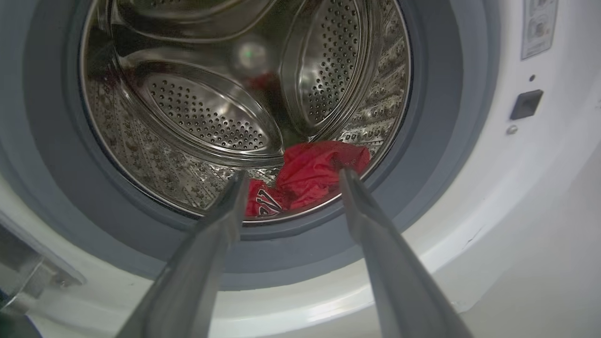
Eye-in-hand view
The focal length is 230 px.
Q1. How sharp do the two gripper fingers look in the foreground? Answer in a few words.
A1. Blurry and out of focus

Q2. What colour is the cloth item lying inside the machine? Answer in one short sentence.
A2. The cloth item is red.

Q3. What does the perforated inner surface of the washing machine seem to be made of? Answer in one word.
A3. Metal

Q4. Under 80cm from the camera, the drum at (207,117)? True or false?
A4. true

